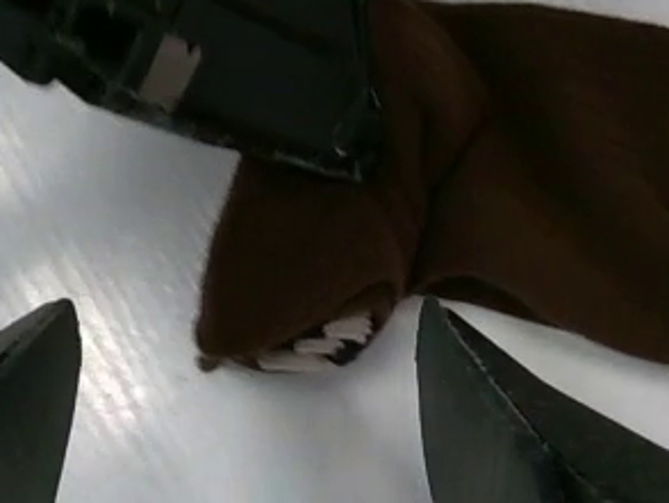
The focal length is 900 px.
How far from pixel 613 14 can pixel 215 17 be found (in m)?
0.128

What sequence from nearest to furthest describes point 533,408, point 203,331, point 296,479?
point 533,408 < point 203,331 < point 296,479

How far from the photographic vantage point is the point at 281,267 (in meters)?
0.195

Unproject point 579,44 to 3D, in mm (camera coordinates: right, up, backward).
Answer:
(58, 49, -214)

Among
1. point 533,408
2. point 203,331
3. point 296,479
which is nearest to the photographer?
point 533,408

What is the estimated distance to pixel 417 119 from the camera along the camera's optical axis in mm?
203

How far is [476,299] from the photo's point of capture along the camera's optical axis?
0.726ft

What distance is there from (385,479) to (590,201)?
3.25 inches

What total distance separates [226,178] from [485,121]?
6.7 cm

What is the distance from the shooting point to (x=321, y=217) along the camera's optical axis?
19.7 centimetres

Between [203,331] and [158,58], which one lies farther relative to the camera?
[203,331]

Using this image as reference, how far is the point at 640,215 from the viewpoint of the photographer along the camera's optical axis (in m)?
0.212

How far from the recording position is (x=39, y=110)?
0.776 ft

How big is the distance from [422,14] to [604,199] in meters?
0.060

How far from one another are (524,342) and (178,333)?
0.282ft

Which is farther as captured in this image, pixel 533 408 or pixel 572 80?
pixel 572 80

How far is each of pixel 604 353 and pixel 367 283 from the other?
0.226 ft

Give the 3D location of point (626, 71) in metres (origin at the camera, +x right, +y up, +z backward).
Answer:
(0.069, 0.043, -0.215)

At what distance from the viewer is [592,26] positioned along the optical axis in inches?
8.44

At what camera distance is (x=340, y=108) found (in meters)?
0.184

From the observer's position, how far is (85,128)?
23.5 cm

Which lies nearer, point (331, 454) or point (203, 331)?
point (203, 331)

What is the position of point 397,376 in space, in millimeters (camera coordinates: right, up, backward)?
(15, -31, -223)
